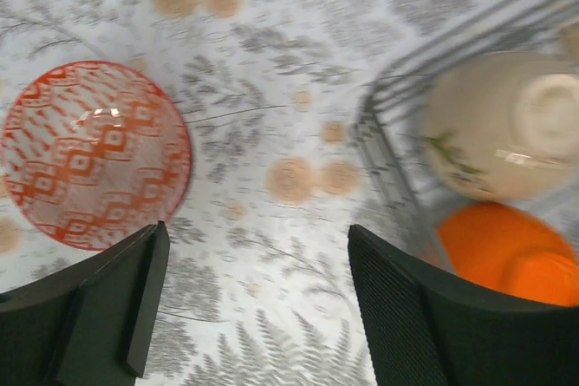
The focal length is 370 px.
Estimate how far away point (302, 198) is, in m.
0.314
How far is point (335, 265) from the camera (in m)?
0.315
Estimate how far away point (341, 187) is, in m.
0.316
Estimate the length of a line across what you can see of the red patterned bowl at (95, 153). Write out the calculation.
True size ≈ 11.8 cm
Edge pixels: (7, 190), (180, 114)
Size in the image = √((180 - 7)² + (190 - 114)²) = 189 px
